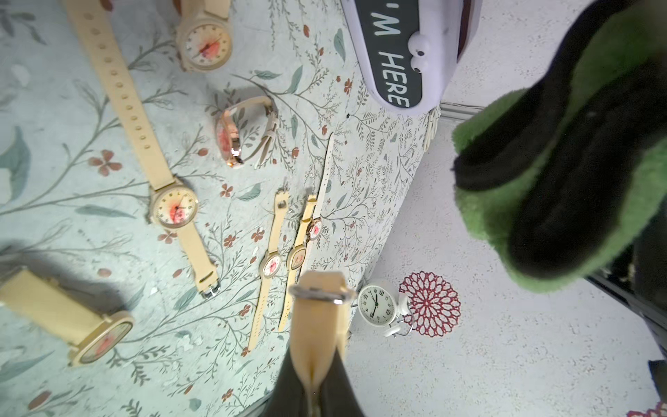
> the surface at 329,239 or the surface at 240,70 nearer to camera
the surface at 240,70
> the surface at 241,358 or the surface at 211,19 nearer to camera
the surface at 211,19
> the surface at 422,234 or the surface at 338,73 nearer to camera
the surface at 338,73
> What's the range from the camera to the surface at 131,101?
13.3 cm
